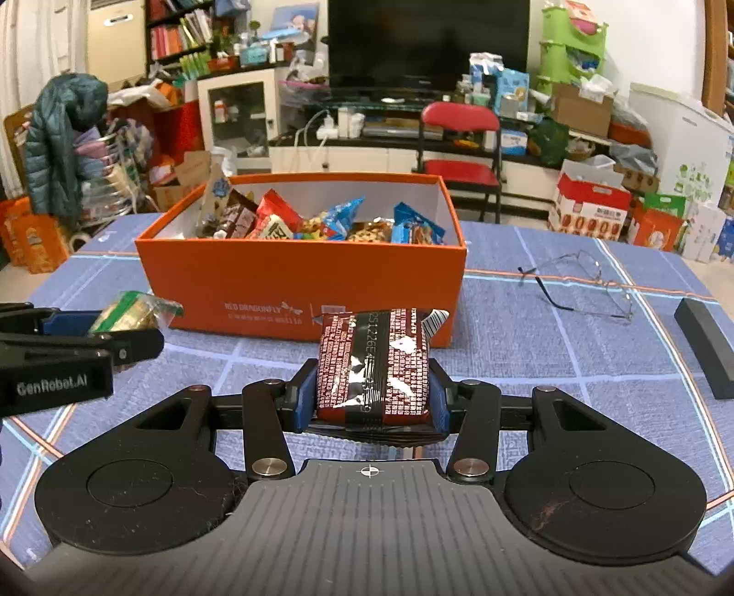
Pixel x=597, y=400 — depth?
about 24.4 centimeters
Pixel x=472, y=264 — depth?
about 41.5 centimeters
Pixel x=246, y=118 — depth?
about 159.4 centimeters
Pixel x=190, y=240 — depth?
about 24.7 centimeters
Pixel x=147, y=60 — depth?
about 154.0 centimeters
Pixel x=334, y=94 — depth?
about 155.6 centimeters
